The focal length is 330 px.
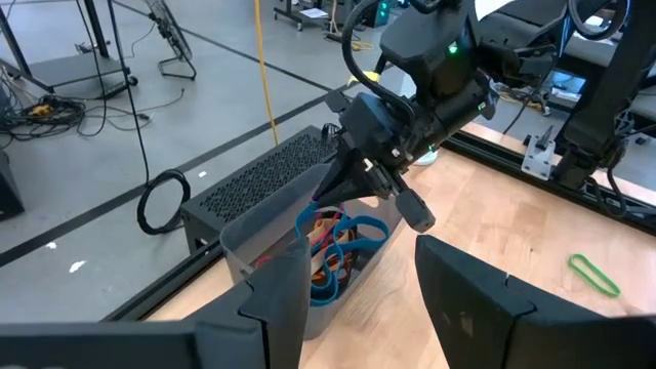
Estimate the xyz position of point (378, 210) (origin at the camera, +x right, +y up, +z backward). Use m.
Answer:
(0.064, -0.030, -0.441)

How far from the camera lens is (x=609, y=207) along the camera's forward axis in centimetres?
58.4

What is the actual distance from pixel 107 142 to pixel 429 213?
2.161m

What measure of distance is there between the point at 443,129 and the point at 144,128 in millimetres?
2230

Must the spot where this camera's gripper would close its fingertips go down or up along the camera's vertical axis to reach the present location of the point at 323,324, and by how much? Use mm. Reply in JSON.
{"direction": "down", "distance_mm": 119}

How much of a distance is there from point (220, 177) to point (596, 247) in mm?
1675

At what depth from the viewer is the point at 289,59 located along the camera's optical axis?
11.038 feet

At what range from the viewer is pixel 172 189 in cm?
168.1

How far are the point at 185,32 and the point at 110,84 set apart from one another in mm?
1544

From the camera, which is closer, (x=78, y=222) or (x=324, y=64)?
(x=78, y=222)

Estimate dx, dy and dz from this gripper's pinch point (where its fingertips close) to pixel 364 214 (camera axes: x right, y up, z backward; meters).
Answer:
(0.036, -0.018, -0.345)

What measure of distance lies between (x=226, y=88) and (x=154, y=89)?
0.528 meters

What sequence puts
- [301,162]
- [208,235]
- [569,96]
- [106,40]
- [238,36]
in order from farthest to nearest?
[238,36]
[569,96]
[106,40]
[301,162]
[208,235]

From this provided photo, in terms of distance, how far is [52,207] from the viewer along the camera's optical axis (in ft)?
4.945

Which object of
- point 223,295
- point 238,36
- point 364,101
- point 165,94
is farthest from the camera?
point 238,36

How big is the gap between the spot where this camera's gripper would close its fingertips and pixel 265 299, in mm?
51

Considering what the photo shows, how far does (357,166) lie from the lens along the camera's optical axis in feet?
1.140

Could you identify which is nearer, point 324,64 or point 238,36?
point 324,64

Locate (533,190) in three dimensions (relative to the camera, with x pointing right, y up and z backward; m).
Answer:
(0.386, -0.004, -0.627)

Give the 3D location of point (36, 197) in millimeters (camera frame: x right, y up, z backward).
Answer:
(-1383, -44, -1542)

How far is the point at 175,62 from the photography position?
9.626 ft

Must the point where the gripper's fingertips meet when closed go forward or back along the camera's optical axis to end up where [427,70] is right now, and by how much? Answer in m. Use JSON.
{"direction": "forward", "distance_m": 0.153}

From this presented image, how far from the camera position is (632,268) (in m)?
0.499

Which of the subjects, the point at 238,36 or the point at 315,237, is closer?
the point at 315,237

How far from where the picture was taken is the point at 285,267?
0.264 ft

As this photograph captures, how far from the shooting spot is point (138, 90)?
2467 mm

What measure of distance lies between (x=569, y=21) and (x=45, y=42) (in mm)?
3808
